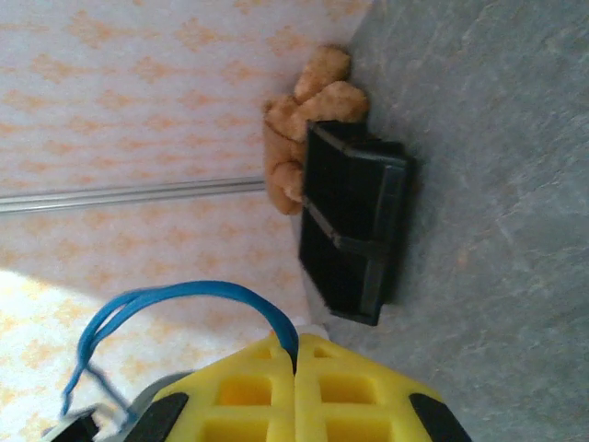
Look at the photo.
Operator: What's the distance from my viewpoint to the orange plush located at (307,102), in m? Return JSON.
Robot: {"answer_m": 0.525}
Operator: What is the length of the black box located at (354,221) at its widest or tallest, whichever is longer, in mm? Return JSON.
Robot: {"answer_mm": 272}
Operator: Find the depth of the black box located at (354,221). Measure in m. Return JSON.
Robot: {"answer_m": 0.483}
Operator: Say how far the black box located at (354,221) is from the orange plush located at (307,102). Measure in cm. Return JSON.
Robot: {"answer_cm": 18.8}
